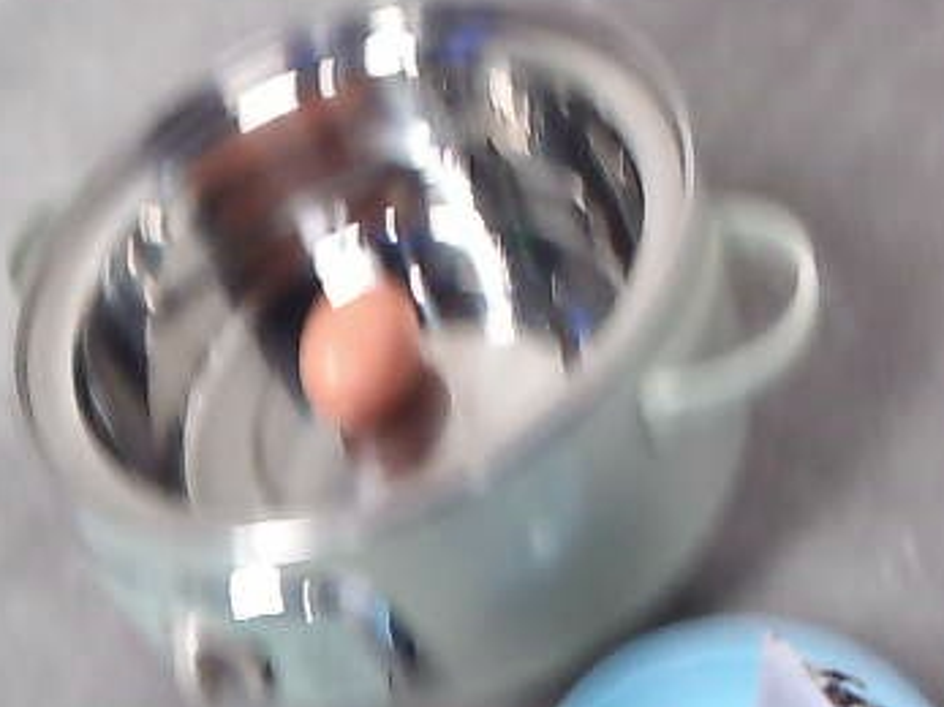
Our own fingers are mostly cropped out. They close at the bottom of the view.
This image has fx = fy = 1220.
1. How far in front of the tool tip does the brown egg seen at x=360, y=343 sit along the gripper's axis, ignoring sideways offset in centimetres?
30.9
2. How far across, left or right, is the brown egg seen at x=360, y=343 from the jaws in centimetres? Positive means right.
0.3
